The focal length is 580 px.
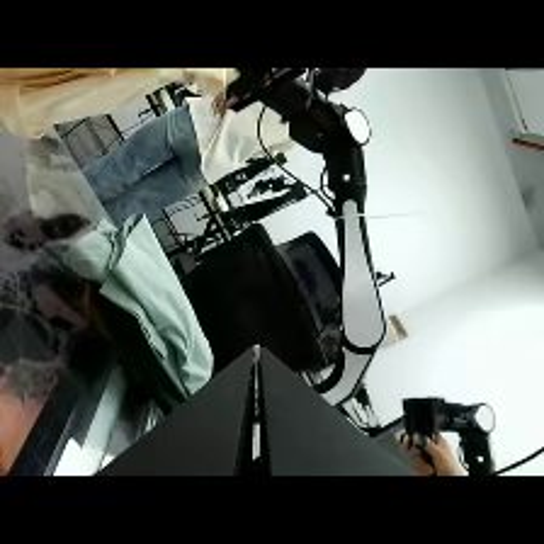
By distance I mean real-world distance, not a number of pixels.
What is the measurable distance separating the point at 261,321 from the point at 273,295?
0.10m

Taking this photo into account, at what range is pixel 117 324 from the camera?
936mm

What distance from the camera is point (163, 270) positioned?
1.02 meters

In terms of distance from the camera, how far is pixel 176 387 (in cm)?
100.5

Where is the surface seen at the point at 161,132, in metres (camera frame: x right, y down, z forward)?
(-0.391, -0.635, 2.482)

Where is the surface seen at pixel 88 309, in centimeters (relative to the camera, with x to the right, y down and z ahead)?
(-25.8, 4.4, 91.5)

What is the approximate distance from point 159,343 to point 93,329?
10.8 centimetres

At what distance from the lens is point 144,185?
2.63 meters

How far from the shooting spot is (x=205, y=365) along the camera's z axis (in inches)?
41.77

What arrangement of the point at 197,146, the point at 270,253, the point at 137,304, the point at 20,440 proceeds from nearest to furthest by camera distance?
1. the point at 20,440
2. the point at 137,304
3. the point at 270,253
4. the point at 197,146

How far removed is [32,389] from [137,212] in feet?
6.76

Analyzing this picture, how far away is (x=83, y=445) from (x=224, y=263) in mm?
1156

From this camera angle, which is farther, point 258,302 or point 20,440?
point 258,302

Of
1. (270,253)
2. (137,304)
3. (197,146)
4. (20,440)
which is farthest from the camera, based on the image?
(197,146)

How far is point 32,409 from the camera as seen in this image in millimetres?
677

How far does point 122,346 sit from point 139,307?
77 mm

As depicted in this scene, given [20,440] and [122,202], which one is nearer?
[20,440]

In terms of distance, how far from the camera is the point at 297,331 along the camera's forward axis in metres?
1.81

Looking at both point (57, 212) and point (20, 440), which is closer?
point (20, 440)

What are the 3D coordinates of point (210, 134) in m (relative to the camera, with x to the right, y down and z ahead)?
(-0.183, -0.621, 2.468)

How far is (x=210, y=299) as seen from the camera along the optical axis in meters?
1.89

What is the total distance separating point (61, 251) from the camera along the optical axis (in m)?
0.93

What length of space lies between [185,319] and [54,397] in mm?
332
